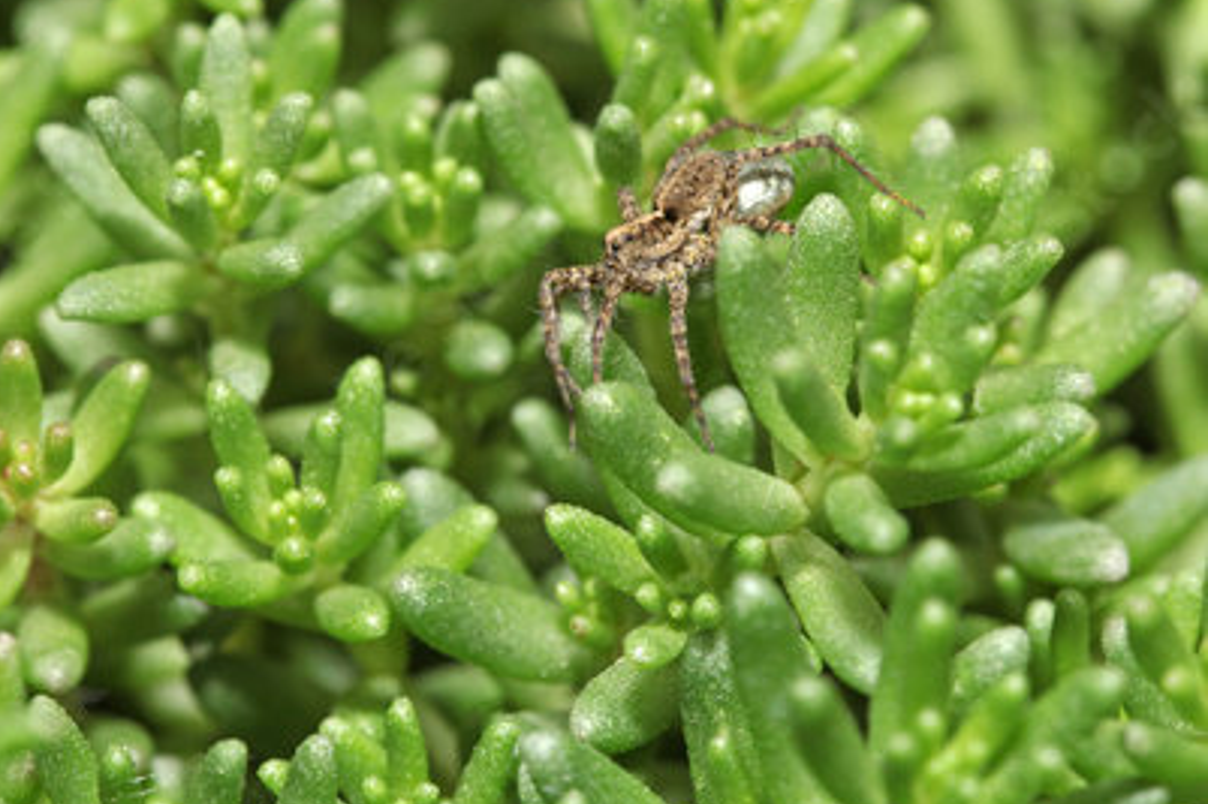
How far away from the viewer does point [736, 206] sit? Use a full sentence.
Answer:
The camera sees point [736, 206] at a depth of 86 mm.
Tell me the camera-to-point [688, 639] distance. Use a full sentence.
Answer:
The distance between the lens and point [688, 639] is 75 mm.
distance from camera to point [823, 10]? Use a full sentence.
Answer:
From where the picture was taken, point [823, 10] is about 91 mm away.
